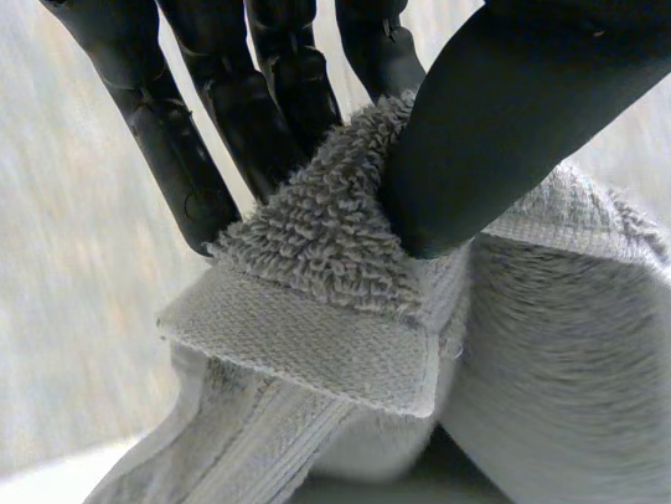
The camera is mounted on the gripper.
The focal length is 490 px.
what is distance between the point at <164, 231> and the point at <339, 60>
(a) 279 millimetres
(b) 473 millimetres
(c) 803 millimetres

a

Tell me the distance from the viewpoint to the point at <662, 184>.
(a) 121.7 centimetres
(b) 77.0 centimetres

b

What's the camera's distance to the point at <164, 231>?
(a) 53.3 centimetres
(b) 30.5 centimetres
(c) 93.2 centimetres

a

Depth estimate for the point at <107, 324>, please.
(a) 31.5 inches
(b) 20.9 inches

b

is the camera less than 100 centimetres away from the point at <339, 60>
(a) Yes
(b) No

a

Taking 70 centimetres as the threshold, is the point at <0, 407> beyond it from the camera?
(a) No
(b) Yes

a

